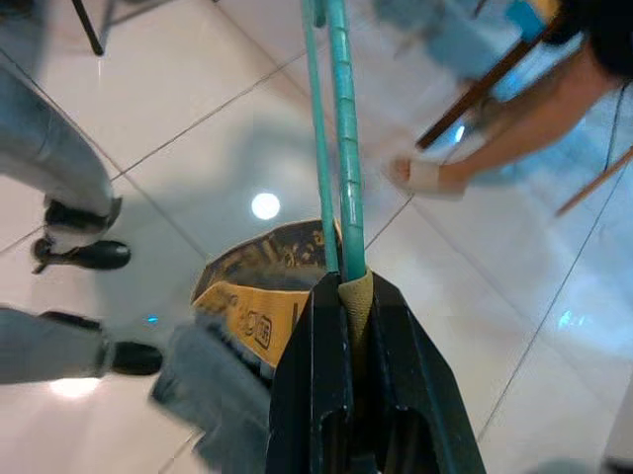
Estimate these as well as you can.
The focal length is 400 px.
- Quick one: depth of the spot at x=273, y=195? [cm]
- approximately 99.3 cm
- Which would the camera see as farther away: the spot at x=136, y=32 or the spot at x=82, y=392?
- the spot at x=136, y=32
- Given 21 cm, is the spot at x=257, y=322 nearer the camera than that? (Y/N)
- Y
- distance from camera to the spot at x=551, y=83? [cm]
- approximately 90.6 cm
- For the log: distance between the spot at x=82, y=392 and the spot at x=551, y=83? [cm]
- approximately 117.8 cm
